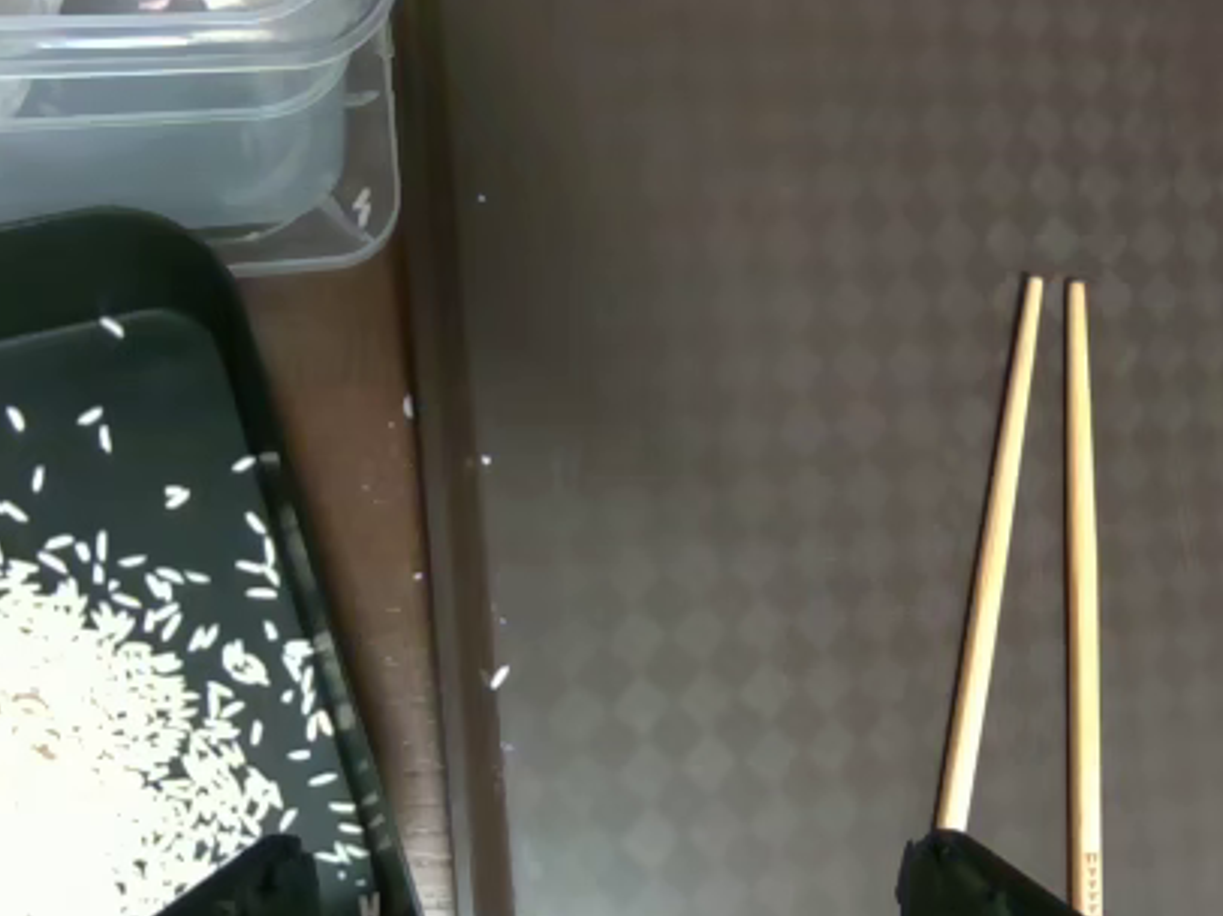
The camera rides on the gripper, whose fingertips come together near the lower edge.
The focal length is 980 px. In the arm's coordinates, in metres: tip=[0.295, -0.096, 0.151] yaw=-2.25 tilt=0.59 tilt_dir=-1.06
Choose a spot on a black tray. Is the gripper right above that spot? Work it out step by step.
Black tray: at (25, 299)
Spot straight below the gripper: (447, 720)
Gap right in the image ≈ -0.098 m
Gap up in the image ≈ 0.096 m
Image right, in the arm's axes = (cos(yaw), sin(yaw)) = (cos(-2.25), sin(-2.25)) = (-0.628, -0.778)
Image up, in the arm's axes = (-sin(yaw), cos(yaw)) = (0.778, -0.628)
Move = gap right × image right + gap up × image up = -0.098 × (-0.628, -0.778) + 0.096 × (0.778, -0.628) = (0.136, 0.016) m
New position = tip + move = (0.295, -0.096) + (0.136, 0.016) = (0.431, -0.080) m
Length of the move = √(0.136² + 0.016²) = 0.137 m
Lined up (within 0.02 m)? 0.137 ≥ 0.02, so no
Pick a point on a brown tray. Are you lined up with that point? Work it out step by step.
Brown tray: at (748, 188)
Spot straight below the gripper: (447, 720)
Gap right in the image ≈ 0.079 m
Gap up in the image ≈ 0.147 m
Image right, in the arm's axes = (cos(yaw), sin(yaw)) = (cos(-2.25), sin(-2.25)) = (-0.628, -0.778)
Image up, in the arm's axes = (-sin(yaw), cos(yaw)) = (0.778, -0.628)
Move = gap right × image right + gap up × image up = 0.079 × (-0.628, -0.778) + 0.147 × (0.778, -0.628) = (0.065, -0.154) m
New position = tip + move = (0.295, -0.096) + (0.065, -0.154) = (0.360, -0.250) m
Length of the move = √(0.065² + (-0.154)²) = 0.167 m
Lined up (within 0.02 m)? 0.167 ≥ 0.02, so no
